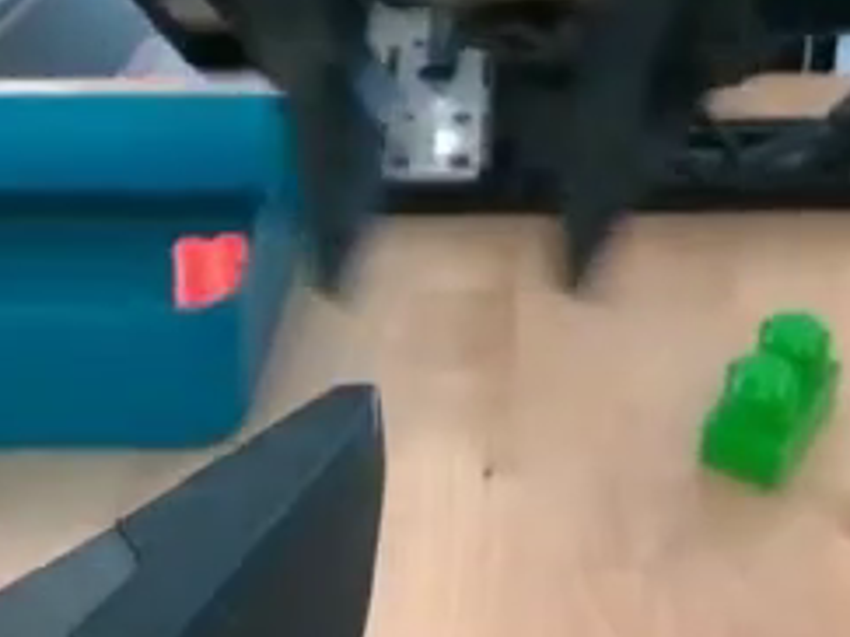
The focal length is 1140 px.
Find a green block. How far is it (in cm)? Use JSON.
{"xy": [781, 383], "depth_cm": 39.5}
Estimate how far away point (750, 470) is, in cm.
40.1
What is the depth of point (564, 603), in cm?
35.6
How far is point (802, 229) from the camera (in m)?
0.56
